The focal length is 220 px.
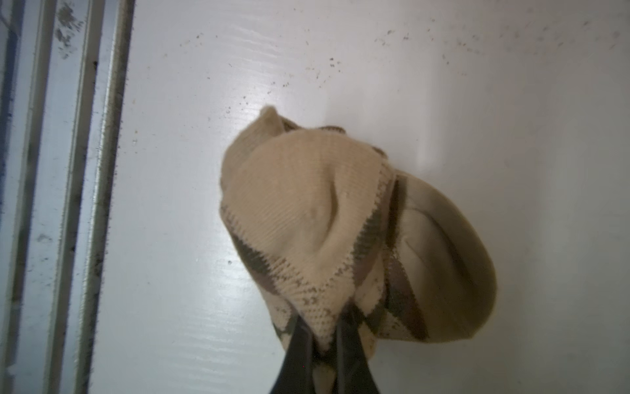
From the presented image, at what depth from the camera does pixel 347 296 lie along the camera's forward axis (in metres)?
0.07

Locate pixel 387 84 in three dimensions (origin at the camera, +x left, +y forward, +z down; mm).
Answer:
(-36, 124, -56)

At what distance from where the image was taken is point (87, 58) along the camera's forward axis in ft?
0.43

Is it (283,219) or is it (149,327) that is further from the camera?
(149,327)

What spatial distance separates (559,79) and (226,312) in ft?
0.73

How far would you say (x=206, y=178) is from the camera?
12.9 centimetres

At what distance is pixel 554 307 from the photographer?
4.74 inches

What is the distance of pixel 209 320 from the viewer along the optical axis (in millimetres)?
129

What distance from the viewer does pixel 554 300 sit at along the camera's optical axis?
0.12 m

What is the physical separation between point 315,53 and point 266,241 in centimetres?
10.5

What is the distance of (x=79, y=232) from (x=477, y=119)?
23.8cm

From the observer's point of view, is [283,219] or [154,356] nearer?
[283,219]

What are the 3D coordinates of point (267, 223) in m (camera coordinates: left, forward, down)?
(0.017, 0.069, 0.009)

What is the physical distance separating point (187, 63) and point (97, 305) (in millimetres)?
146

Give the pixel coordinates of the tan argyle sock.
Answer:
(340, 222)

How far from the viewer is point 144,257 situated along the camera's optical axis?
13.1 cm

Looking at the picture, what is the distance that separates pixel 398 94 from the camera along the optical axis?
0.12 metres
